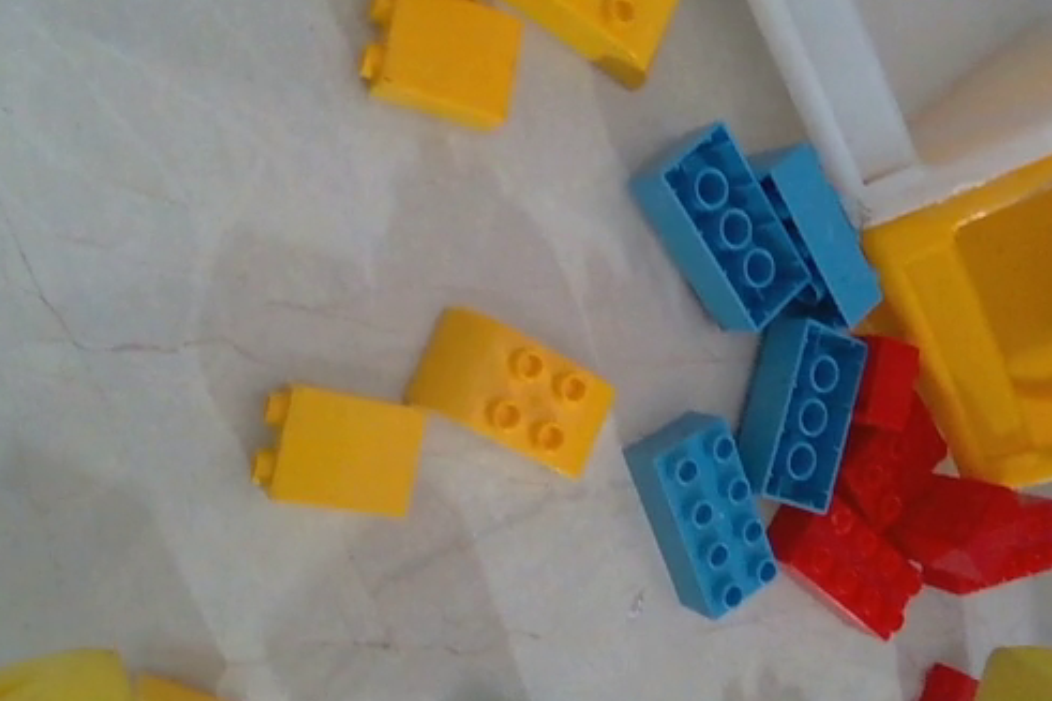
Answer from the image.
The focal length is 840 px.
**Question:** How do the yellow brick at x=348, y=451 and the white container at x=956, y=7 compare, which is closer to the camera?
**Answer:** The yellow brick

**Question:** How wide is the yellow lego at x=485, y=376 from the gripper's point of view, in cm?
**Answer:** Around 3.1cm

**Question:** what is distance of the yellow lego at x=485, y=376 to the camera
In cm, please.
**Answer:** Around 24.4cm

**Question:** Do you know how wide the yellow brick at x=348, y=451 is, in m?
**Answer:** Around 0.039m

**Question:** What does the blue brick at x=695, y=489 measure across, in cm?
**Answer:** Around 3.6cm

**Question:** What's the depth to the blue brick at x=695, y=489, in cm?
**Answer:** Around 27.9cm

